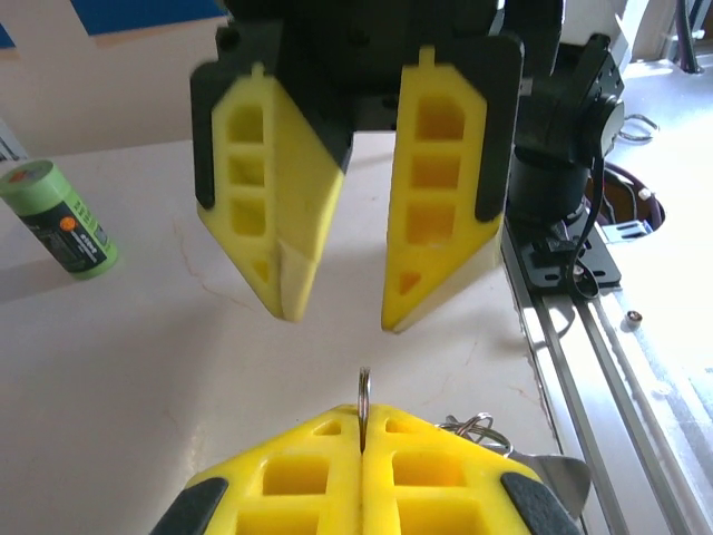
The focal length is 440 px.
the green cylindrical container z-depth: 364 mm
